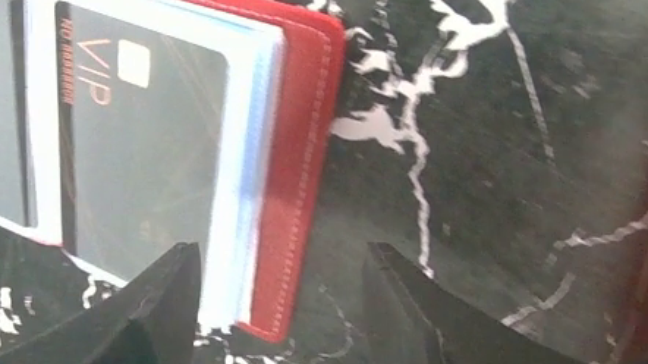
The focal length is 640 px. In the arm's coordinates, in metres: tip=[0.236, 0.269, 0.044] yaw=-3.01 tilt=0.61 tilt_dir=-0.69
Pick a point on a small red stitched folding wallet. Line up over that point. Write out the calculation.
Small red stitched folding wallet: pixel (112, 90)
Spot straight below the gripper: (326, 201)
Gap right in the picture ≈ -0.063 m
Gap up in the picture ≈ 0.026 m
Picture right, in the arm's axes = (cos(yaw), sin(yaw)) = (cos(-3.01), sin(-3.01)) = (-0.991, -0.131)
Picture up, in the arm's axes = (-sin(yaw), cos(yaw)) = (0.131, -0.991)
Move = gap right × picture right + gap up × picture up = -0.063 × (-0.991, -0.131) + 0.026 × (0.131, -0.991) = (0.066, -0.018) m
New position = tip + move = (0.236, 0.269) + (0.066, -0.018) = (0.302, 0.251) m
Length of the move = √(0.066² + (-0.018)²) = 0.068 m
Lined up before the move (within 0.02 m)? 0.068 ≥ 0.02, so no
